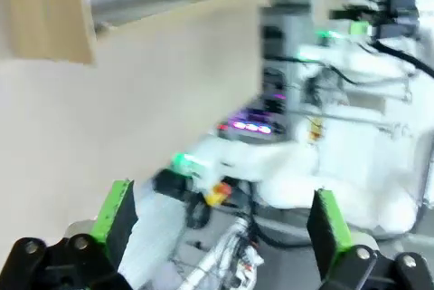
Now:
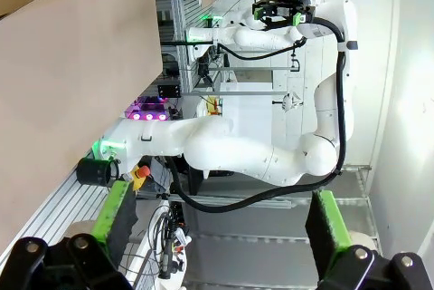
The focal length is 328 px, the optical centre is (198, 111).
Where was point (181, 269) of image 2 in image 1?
[246, 286]
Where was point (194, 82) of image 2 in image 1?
[302, 100]
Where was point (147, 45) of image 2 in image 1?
[244, 66]
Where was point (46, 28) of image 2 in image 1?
[128, 49]
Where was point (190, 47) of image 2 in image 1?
[299, 65]
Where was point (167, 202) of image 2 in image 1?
[243, 221]
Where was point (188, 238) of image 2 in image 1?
[259, 258]
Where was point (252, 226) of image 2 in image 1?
hidden
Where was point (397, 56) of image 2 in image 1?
out of view
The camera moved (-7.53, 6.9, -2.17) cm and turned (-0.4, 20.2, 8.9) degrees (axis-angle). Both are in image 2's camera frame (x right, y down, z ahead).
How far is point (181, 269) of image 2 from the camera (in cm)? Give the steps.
Same point in image 1: (246, 286)
Lens distortion: too large to triangulate
Depth ≈ 149.2 cm
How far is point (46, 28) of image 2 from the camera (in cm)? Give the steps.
Same point in image 1: (128, 49)
Lens distortion: too large to triangulate
Depth ≈ 54.7 cm
